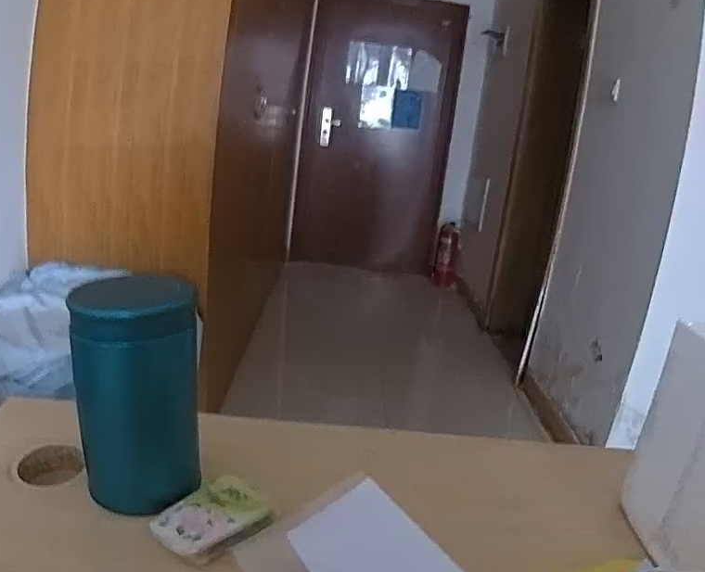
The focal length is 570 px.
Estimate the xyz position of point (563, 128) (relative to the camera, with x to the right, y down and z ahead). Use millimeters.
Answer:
(1049, -847, 2712)

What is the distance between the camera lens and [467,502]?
1.295ft

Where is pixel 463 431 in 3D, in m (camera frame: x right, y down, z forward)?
(0.406, 0.524, 2.005)

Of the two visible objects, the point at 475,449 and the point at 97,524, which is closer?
the point at 97,524

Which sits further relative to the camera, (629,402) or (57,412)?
(629,402)

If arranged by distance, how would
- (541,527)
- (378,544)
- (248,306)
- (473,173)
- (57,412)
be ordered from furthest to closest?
(473,173) > (248,306) > (57,412) > (541,527) > (378,544)

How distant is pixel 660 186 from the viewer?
1.500 m

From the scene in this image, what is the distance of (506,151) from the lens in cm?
307.6

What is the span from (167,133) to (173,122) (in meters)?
0.034

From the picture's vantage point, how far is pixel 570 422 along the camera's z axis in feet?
6.271

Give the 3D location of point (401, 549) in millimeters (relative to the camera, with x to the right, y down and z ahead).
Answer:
(24, 131, 264)

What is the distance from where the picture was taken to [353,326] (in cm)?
295.5

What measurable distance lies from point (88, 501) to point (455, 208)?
3.876m

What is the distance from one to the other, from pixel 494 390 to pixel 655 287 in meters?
1.038

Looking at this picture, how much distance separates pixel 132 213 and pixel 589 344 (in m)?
1.527

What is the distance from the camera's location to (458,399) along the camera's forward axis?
89.54 inches

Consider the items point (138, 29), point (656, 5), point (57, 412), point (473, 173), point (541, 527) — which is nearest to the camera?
point (541, 527)

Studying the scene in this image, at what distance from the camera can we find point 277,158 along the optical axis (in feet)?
9.576

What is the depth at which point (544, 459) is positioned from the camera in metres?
0.465

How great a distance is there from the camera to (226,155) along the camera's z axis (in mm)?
1652

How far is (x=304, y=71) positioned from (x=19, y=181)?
259.9 cm

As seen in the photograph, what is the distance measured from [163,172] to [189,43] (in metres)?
0.369

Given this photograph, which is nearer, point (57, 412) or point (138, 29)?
point (57, 412)
